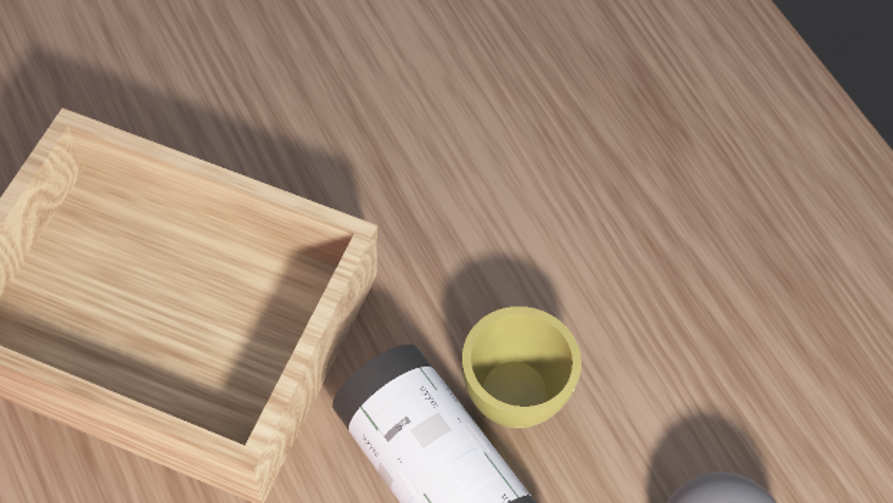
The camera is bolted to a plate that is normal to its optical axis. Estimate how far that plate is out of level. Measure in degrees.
30°
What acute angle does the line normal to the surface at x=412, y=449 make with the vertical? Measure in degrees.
27°
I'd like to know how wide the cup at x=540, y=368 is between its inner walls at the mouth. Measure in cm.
5.1 cm
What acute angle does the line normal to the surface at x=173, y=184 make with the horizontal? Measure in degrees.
0°
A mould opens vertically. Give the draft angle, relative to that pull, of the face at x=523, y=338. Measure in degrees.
14°
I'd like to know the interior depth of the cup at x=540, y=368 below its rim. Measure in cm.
3.8 cm
